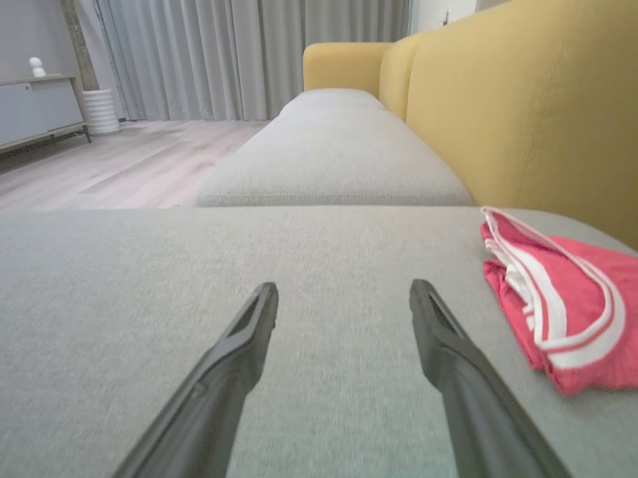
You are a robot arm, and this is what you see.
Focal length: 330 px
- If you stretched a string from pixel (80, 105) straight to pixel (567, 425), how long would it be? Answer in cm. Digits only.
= 339.4
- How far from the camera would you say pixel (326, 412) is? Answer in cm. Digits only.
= 17.4
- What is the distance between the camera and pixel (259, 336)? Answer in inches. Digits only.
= 3.3
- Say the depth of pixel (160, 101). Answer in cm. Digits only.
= 360.0
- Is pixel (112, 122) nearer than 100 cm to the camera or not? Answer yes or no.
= no
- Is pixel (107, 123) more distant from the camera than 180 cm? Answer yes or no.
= yes
